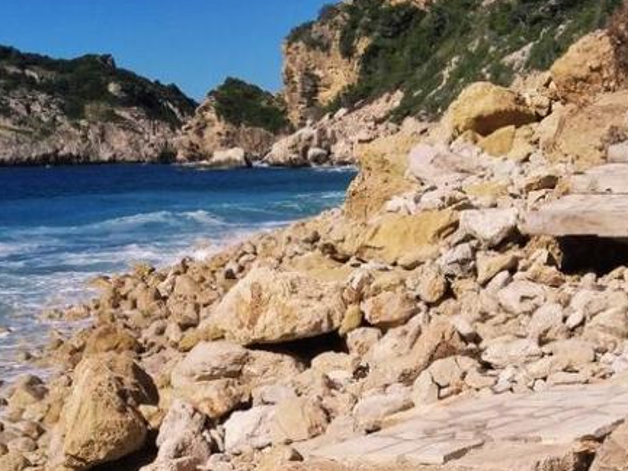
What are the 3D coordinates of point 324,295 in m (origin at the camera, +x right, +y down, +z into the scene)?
(0.09, 0.51, 8.04)

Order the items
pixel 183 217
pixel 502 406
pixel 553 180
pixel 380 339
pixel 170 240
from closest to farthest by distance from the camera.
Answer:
1. pixel 502 406
2. pixel 380 339
3. pixel 553 180
4. pixel 170 240
5. pixel 183 217

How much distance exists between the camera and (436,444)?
489 centimetres

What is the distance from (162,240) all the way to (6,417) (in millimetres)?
14627

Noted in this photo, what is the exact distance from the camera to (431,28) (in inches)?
2978

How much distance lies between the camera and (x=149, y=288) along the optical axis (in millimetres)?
14627

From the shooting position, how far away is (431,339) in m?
6.75

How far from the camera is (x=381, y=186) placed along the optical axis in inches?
482

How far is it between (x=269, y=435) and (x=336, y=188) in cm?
3654

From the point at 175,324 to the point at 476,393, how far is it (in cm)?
608

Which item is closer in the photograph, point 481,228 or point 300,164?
point 481,228

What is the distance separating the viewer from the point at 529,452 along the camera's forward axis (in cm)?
447

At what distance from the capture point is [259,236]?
18773 millimetres

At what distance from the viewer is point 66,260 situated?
20.5 meters

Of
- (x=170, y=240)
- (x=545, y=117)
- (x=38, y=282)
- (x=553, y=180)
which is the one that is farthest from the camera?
(x=170, y=240)

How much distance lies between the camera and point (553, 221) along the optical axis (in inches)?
292

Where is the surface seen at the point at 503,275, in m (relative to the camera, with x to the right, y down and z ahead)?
(1.59, 0.34, 7.93)

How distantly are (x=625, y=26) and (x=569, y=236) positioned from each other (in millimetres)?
6076

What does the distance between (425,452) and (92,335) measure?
749 centimetres

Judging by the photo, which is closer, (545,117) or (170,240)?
(545,117)

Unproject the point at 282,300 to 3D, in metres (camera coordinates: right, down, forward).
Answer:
(-0.26, 0.54, 8.00)

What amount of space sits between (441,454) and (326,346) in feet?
11.4
